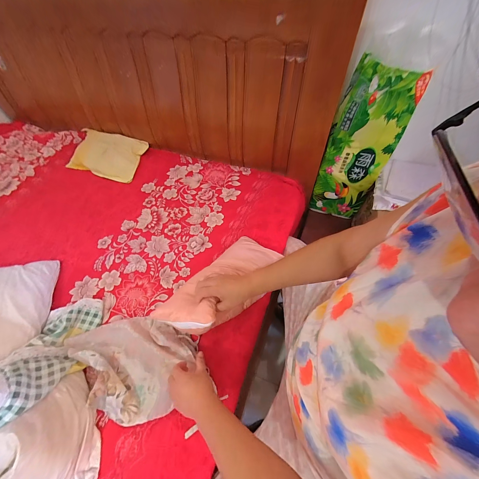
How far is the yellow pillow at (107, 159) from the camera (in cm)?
106.4
